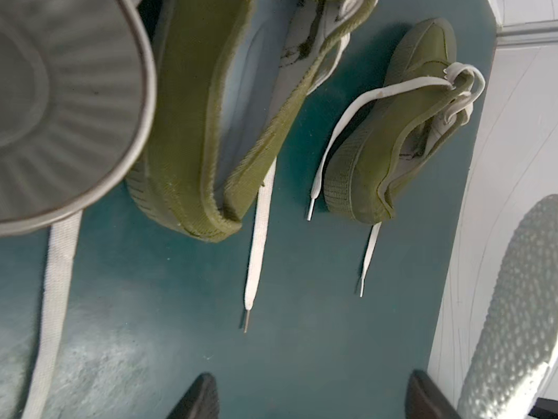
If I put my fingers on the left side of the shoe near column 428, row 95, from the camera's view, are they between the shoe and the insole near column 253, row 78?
yes
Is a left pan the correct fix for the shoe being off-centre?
no
